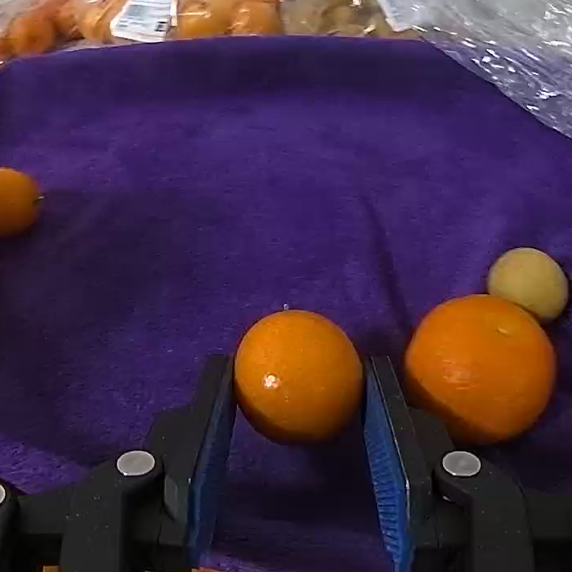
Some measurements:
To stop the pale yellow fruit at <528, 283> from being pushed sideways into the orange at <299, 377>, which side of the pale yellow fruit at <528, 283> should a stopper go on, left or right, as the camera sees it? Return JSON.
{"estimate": "left"}
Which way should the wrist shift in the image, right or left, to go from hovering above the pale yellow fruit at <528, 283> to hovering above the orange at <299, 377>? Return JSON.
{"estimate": "left"}
